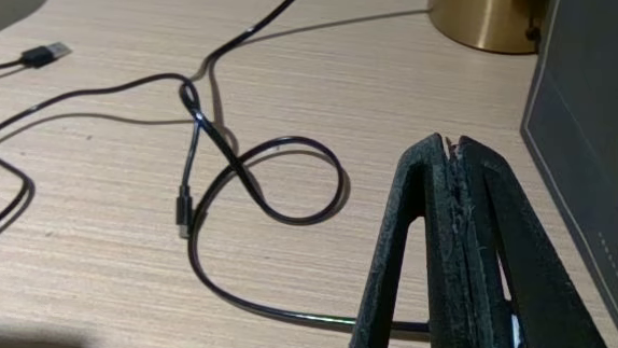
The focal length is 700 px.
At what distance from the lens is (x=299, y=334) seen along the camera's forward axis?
325 millimetres

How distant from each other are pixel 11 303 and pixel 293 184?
0.153 metres

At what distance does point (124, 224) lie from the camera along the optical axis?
38.2 centimetres

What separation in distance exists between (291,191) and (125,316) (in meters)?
0.112

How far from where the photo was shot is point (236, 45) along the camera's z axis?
1.668ft

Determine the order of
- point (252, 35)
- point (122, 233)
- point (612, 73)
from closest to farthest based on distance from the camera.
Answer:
point (612, 73) < point (122, 233) < point (252, 35)

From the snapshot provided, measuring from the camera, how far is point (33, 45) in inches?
20.22

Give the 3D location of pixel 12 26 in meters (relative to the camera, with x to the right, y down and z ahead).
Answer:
(-0.213, -0.107, 0.534)

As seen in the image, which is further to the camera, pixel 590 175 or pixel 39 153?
pixel 39 153

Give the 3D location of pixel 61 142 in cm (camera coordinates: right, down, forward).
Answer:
(-14.6, -1.8, 43.5)

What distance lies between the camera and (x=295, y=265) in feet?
1.171

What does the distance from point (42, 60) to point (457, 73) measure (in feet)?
0.928

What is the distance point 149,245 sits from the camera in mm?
371

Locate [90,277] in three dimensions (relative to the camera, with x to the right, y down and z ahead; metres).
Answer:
(-0.106, 0.051, 0.357)

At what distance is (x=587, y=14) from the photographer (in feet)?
1.067

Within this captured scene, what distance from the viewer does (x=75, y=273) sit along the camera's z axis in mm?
359

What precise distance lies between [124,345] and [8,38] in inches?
11.48

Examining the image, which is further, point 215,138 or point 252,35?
point 252,35

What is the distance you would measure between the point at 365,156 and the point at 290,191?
0.052 metres

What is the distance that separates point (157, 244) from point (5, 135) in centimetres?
13.8

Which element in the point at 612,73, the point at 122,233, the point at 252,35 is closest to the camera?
the point at 612,73

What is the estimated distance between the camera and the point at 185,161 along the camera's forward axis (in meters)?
0.418

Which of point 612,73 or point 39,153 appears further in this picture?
point 39,153
